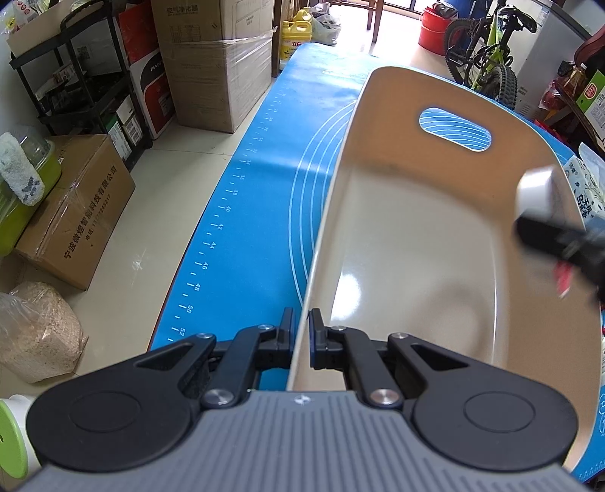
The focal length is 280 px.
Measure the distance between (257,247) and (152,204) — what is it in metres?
0.70

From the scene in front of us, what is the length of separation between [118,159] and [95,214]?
0.18m

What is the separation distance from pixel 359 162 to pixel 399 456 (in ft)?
0.90

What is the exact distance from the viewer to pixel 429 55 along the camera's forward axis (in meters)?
1.52

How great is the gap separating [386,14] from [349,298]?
291.4 centimetres

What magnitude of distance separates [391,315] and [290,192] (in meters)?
0.15

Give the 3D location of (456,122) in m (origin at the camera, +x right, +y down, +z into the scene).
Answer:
(0.242, -0.199, 0.365)

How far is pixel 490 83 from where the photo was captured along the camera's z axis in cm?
58.9

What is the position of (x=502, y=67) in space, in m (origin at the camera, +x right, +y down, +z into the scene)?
(0.539, -0.487, 0.496)

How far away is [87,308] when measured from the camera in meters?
0.62

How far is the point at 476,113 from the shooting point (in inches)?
8.25

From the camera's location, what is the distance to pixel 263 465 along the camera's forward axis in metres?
0.04

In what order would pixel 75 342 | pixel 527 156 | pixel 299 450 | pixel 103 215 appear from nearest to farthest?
pixel 299 450 < pixel 527 156 < pixel 75 342 < pixel 103 215

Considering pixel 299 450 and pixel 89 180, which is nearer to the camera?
pixel 299 450

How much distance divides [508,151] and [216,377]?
31.1cm

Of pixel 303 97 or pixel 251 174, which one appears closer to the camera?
pixel 251 174

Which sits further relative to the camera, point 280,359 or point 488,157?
point 488,157

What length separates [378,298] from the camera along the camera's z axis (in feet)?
0.75

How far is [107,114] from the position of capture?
64.1 cm

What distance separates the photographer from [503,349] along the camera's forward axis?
0.20m

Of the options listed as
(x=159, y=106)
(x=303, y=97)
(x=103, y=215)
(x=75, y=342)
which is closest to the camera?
(x=303, y=97)

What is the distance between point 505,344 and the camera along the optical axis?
8.05 inches

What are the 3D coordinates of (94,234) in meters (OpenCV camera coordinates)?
(-0.586, -0.039, 0.636)
